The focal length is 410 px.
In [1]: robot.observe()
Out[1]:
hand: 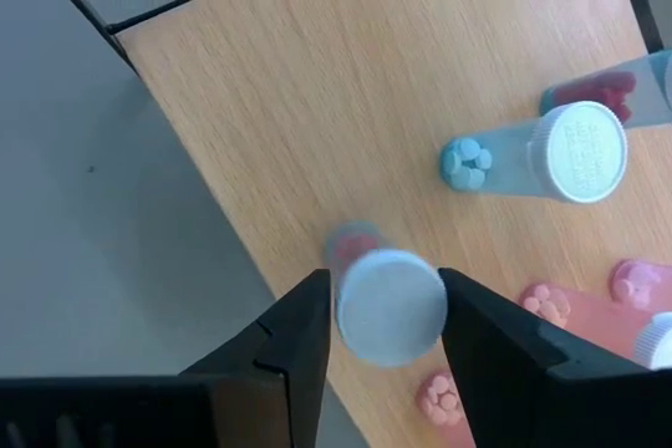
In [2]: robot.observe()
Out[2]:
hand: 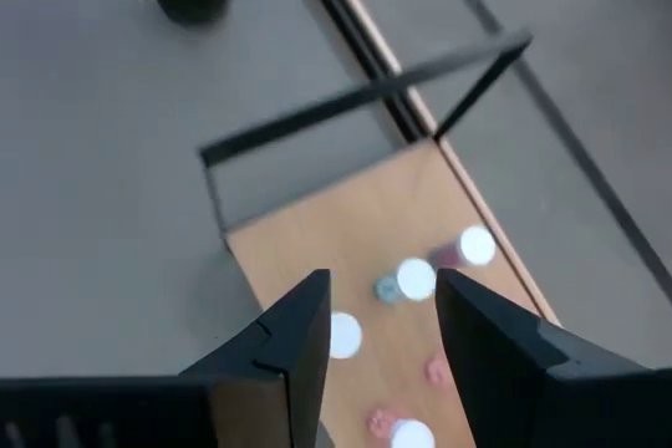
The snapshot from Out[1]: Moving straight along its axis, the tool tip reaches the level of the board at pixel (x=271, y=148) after 4.7 cm.
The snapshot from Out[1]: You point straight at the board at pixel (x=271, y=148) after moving 4.1 cm left and 3.0 cm up.
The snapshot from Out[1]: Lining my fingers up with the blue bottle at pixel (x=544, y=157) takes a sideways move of 3.7 cm right.
